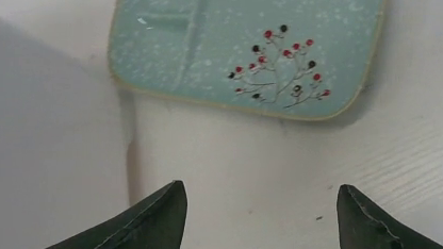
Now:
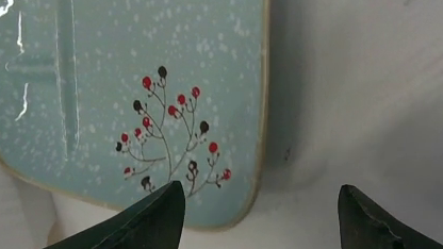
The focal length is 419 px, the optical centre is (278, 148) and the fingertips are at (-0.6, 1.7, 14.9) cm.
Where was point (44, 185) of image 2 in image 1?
[160, 94]
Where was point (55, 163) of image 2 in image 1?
[167, 83]
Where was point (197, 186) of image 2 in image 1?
[301, 99]
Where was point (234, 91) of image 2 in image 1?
[341, 43]
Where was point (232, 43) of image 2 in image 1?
[345, 14]
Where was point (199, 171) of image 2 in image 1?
[303, 91]
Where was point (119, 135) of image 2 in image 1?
[234, 67]
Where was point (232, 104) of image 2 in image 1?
[338, 51]
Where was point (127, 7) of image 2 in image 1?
out of view
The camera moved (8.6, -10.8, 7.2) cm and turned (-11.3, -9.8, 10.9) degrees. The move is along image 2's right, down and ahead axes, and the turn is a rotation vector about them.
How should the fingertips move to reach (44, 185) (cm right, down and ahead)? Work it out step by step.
In image 1: (160, 94)
Lens distortion: small
With the camera's turn undone = (160, 94) rotated by (11.3, 9.8, -10.9) degrees = (215, 28)
Shift in x = 215 − 44 = 171 px
Pixels from centre = 215 − 278 = -63 px
Depth = (focal length × move right − pixels from centre × move ahead) / shift = (419 × 8.6 − (-63) × 7.2) / 171 = (3603.4 − (-453.6)) / 171 = 4057 / 171 = 23.7 cm
Right of the camera ≈ -13.4 cm
Down from the camera ≈ 2.1 cm
Offset = (right, down, depth) − fingertips = (-13.4, 2.1, 23.7) − (-0.6, 1.7, 14.9) = (-12.8, 0.4, 8.8) cm
Would closing now pinch that exact spot? no
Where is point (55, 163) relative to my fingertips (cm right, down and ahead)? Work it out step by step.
In image 1: (167, 83)
Lens distortion: small
With the camera's turn undone = (167, 83) rotated by (11.3, 9.8, -10.9) degrees = (219, 15)
Shift in x = 219 − 55 = 164 px
Pixels from centre = 219 − 278 = -59 px
Depth = (focal length × move right − pixels from centre × move ahead) / shift = (419 × 8.6 − (-59) × 7.2) / 164 = (3603.4 − (-424.8)) / 164 = 4028.2 / 164 = 24.6 cm
Right of the camera = (x − centre x) × depth / focal length = (55 − 278) × 24.6 / 419 = -13.1 cm
Down from the camera = (y − centre y) × depth / focal length = (163 − 148) × 24.6 / 419 = 0.9 cm
Offset = (right, down, depth) − fingertips = (-13.1, 0.9, 24.6) − (-0.6, 1.7, 14.9) = (-12.5, -0.8, 9.7) cm
Would closing now pinch that exact spot? no
